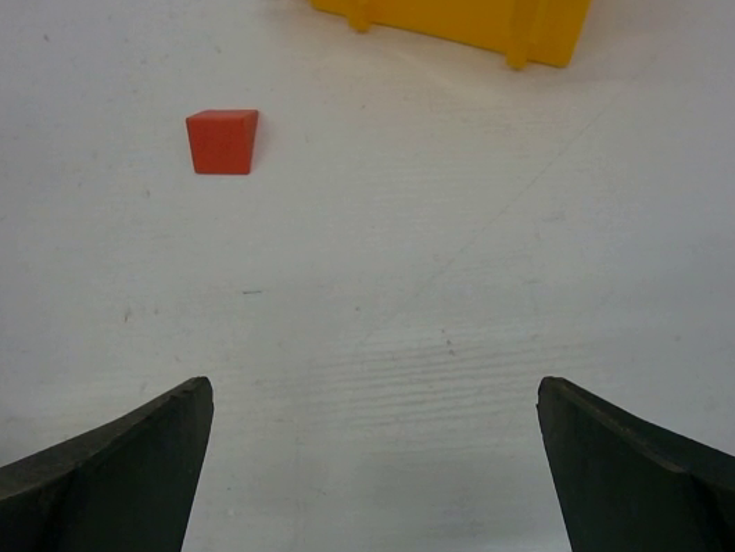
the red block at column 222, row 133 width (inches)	1.3
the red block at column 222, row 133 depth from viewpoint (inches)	10.7
